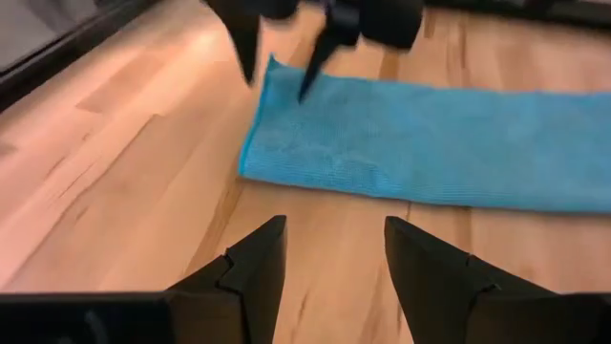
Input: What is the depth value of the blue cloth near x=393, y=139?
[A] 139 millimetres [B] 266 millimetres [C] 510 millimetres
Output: [B] 266 millimetres
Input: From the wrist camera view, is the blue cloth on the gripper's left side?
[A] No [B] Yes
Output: [A] No
